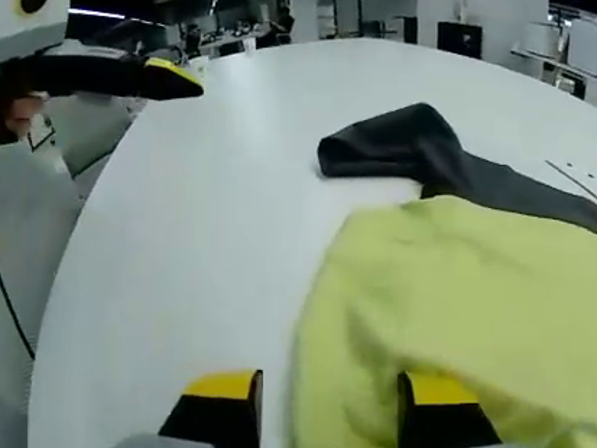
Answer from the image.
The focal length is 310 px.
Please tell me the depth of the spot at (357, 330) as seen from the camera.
14.9 cm
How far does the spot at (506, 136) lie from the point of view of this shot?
33.3 cm
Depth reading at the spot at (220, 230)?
25.1 cm
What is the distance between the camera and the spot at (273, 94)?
57.9 cm
